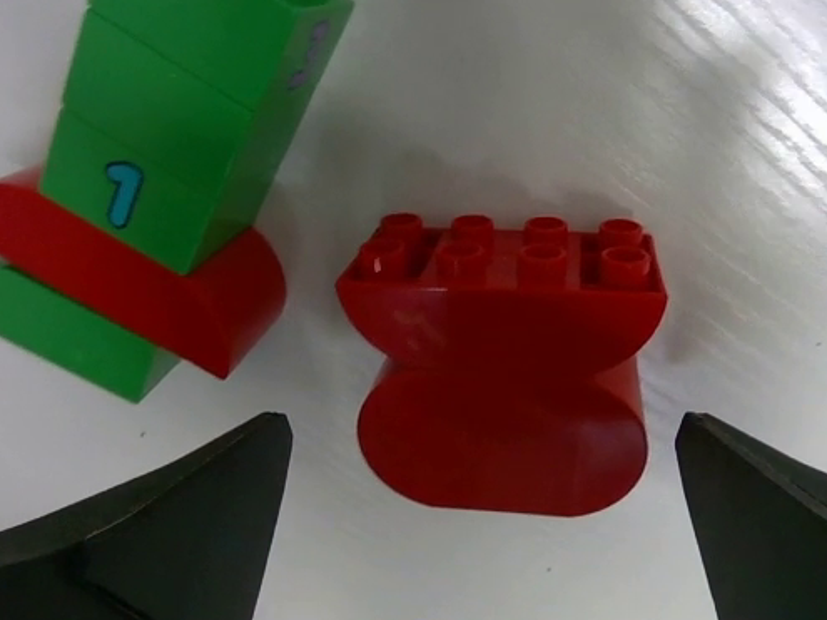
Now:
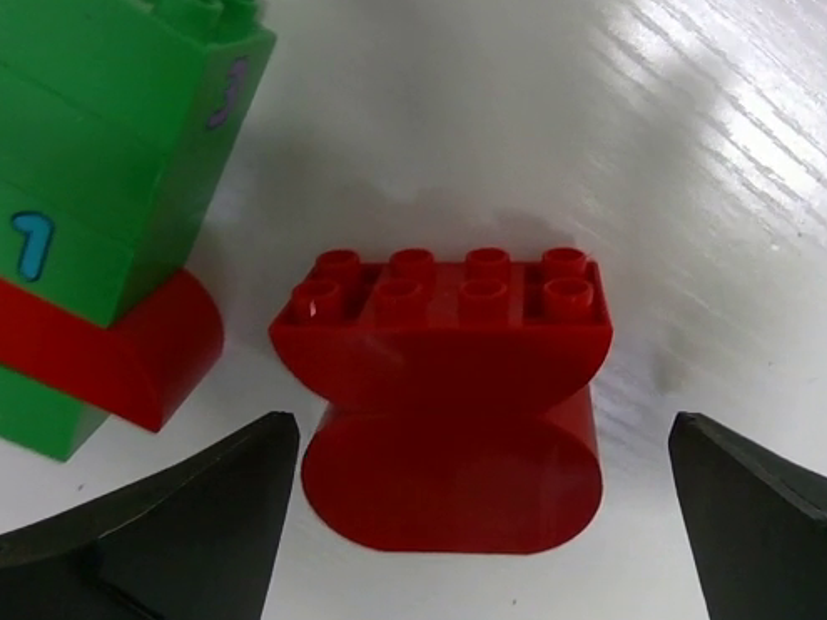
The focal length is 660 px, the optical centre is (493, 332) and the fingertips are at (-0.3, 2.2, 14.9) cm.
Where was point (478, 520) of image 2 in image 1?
[524, 479]
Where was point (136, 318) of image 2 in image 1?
[211, 268]
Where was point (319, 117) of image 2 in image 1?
[390, 85]
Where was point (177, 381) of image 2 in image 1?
[244, 332]
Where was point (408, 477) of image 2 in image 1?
[459, 433]
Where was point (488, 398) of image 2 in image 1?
[541, 359]
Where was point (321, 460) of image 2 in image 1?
[378, 413]
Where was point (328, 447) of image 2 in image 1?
[384, 400]
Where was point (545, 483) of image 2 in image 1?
[590, 447]
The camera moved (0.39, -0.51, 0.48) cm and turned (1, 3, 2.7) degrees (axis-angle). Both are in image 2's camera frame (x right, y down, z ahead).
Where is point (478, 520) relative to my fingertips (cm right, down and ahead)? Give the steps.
In image 1: (524, 479)
Lens distortion: small
Corrected for the turn = (524, 479) rotated by (-1, -3, -2.7) degrees = (497, 490)
Shift in y = 490 - 520 = -30 px
Pixels from centre = 490 - 332 = 158 px
Depth = (focal length · move down - pixels from centre · move ahead) / shift = (660 · (-0.51) - 158 · 0.48) / (-30) = (-336.6 - 75.84) / (-30) = -412.44 / (-30) = 13.7 cm
Right of the camera = (x - centre x) · depth / focal length = (478 - 493) · 13.7 / 660 = -0.3 cm
Down from the camera = (y - centre y) · depth / focal length = (520 - 332) · 13.7 / 660 = 3.9 cm
From the fingertips = (right, down, depth) - fingertips = (-0.3, 3.9, 13.7) - (-0.3, 2.2, 14.9) = (0.0, 1.7, -1.2) cm
Is that point where the fingertips would close? yes
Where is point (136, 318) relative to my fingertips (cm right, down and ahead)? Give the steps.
In image 1: (211, 268)
Lens distortion: small
Corrected for the turn = (211, 268) rotated by (-1, -3, -2.7) degrees = (167, 293)
Shift in x = 167 - 136 = 31 px
Pixels from centre = 167 - 493 = -326 px
Depth = (focal length · move right - pixels from centre · move ahead) / shift = (660 · 0.39 - (-326) · 0.48) / 31 = (257.4 - (-156.48)) / 31 = 413.88 / 31 = 13.4 cm
Right of the camera = (x - centre x) · depth / focal length = (136 - 493) · 13.4 / 660 = -7.2 cm
Down from the camera = (y - centre y) · depth / focal length = (318 - 332) · 13.4 / 660 = -0.3 cm
From the fingertips = (right, down, depth) - fingertips = (-7.2, -0.3, 13.4) - (-0.3, 2.2, 14.9) = (-6.9, -2.5, -1.5) cm
Is that point where the fingertips would close? no
